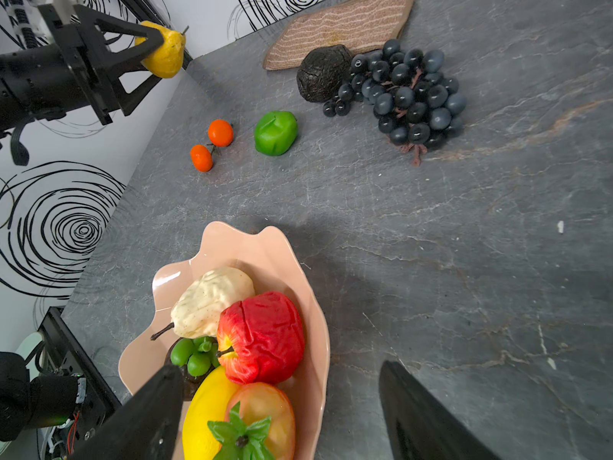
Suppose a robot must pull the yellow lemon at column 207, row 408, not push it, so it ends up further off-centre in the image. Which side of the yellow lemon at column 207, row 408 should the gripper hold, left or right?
left
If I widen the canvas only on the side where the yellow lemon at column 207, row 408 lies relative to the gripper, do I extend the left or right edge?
left
